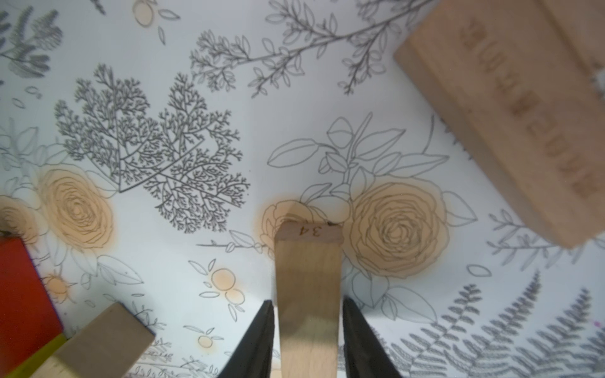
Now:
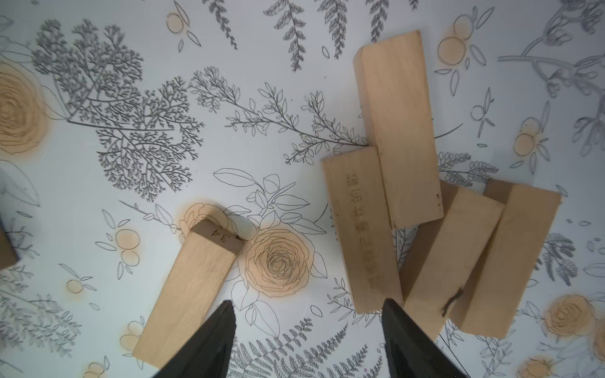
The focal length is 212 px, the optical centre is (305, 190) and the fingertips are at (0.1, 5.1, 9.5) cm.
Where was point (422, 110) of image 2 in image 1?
out of view
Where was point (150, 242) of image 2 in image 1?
[243, 272]
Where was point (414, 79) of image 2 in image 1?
out of view
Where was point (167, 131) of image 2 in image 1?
[200, 145]
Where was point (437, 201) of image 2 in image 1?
out of view
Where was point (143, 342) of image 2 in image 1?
[287, 376]
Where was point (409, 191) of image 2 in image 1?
out of view
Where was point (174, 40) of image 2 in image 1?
[153, 34]
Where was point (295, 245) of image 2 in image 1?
[408, 197]
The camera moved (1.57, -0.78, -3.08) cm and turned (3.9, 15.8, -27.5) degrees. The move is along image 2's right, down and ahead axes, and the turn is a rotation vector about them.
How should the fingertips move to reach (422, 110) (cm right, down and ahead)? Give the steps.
In image 1: out of view, so can't triangulate
Depth by eye ≈ 9.2 cm
Right of the camera ≈ 5.1 cm
Down from the camera ≈ -3.2 cm
From the fingertips = (right, down, depth) − fingertips = (5.1, -3.2, 9.2) − (0.1, 5.1, 9.5) = (5.0, -8.3, -0.3) cm
Is that point where the fingertips would close? no
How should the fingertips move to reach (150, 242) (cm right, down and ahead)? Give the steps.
In image 1: (243, 272)
Lens distortion: small, but non-square pixels can throw off triangulation
Depth by eye ≈ 11.6 cm
Right of the camera ≈ -8.5 cm
Down from the camera ≈ 2.6 cm
From the fingertips = (right, down, depth) − fingertips = (-8.5, 2.6, 11.6) − (0.1, 5.1, 9.5) = (-8.6, -2.5, 2.1) cm
Is that point where the fingertips would close? no
